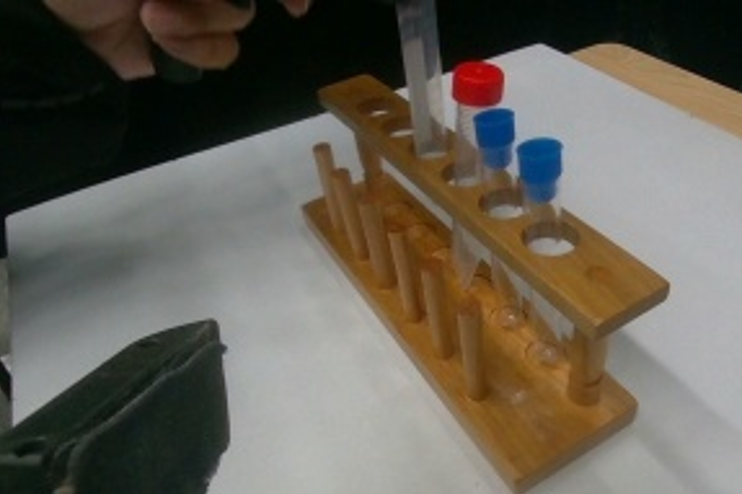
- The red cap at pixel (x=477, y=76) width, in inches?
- 0.8 in
